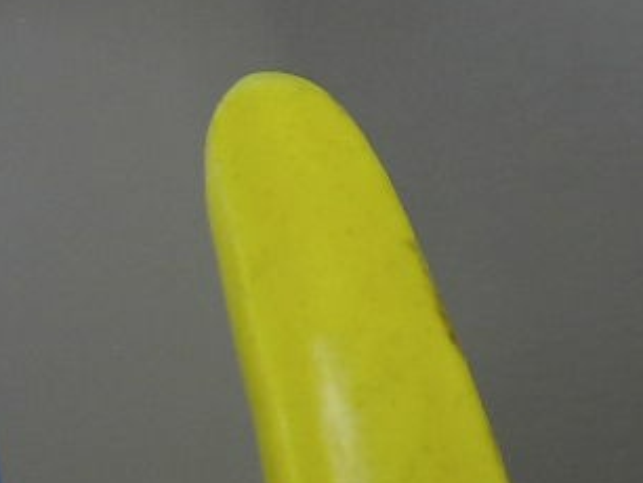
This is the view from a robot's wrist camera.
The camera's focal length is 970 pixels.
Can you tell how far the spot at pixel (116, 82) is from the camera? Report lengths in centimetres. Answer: About 50.0 centimeters
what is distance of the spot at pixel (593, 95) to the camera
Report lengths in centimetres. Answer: About 40.5 centimeters
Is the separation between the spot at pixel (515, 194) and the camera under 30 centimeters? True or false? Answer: False
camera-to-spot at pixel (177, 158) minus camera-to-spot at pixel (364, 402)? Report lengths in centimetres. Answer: About 35.9 centimeters
